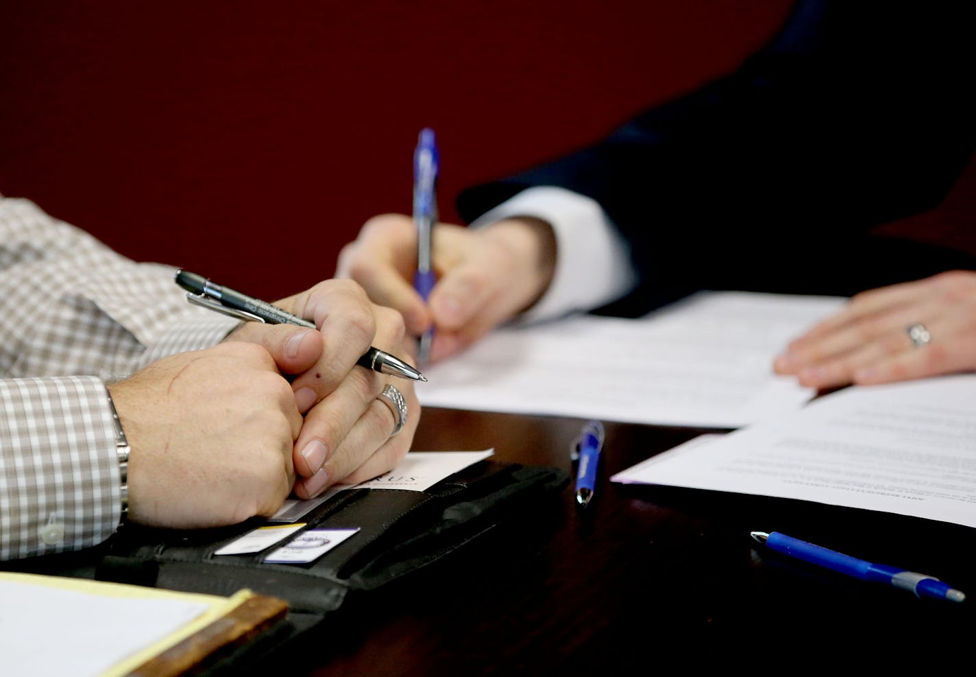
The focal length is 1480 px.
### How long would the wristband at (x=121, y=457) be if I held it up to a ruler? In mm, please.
55

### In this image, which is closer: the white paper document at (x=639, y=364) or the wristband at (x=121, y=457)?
wristband

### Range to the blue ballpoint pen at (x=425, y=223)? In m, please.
0.955

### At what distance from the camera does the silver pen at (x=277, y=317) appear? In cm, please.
67.2

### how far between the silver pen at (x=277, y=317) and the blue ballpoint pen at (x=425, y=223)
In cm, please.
29.6

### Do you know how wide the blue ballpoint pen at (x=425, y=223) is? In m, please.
0.014

